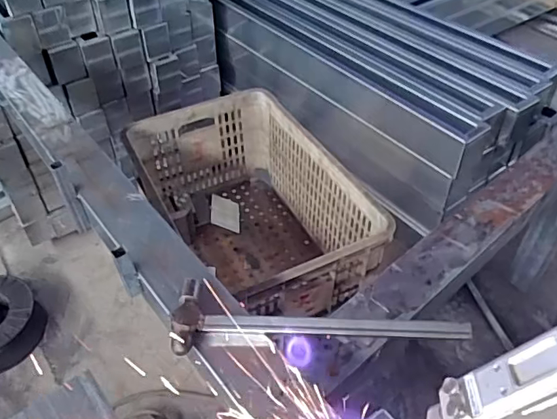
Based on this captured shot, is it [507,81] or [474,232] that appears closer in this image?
[474,232]

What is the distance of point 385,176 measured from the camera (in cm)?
124.7

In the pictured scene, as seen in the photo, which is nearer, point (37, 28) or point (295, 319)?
point (295, 319)

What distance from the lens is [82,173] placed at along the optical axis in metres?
0.810

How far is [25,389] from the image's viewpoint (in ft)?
4.276

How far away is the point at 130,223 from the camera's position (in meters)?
0.728

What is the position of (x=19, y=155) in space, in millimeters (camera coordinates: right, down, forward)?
(-696, -146, 1344)

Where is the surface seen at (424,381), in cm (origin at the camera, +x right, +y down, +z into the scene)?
(37.6, 44.4, 134.8)

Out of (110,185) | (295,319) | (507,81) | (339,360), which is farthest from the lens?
(507,81)

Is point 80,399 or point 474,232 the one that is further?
point 474,232

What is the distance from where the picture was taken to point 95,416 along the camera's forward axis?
1.928 feet

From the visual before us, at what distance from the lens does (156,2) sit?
4.364ft

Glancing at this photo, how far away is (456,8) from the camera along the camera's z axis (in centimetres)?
219.5

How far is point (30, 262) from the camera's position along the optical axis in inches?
62.10

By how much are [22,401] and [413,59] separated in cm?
128.6

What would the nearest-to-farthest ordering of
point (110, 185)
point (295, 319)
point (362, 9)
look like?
point (295, 319) → point (110, 185) → point (362, 9)

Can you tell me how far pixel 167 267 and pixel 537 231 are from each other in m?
1.061

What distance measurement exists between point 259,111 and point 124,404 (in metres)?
0.791

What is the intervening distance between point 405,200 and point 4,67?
0.937 m

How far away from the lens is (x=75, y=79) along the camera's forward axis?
4.399 feet

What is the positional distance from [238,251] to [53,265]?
744 mm

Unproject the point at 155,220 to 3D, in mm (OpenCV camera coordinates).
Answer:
(-182, 16, 751)

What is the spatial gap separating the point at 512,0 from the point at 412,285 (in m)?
2.116
